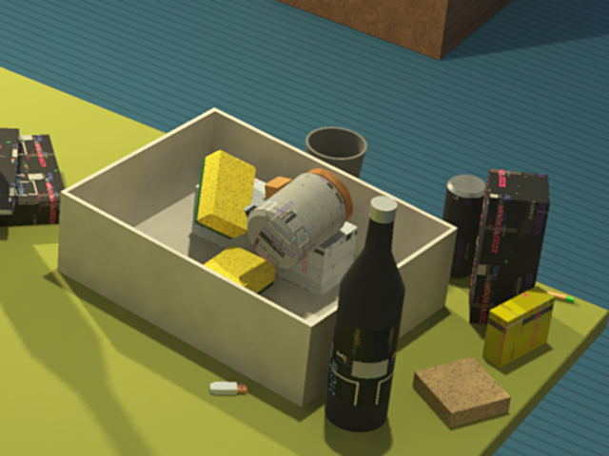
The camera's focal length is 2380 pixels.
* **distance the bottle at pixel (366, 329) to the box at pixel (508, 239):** 1.0 feet.
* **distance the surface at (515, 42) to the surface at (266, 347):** 9.0 feet.
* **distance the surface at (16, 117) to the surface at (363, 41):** 7.1 feet.
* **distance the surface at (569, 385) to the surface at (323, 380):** 5.3 feet.
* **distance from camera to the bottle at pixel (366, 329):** 9.0 feet.
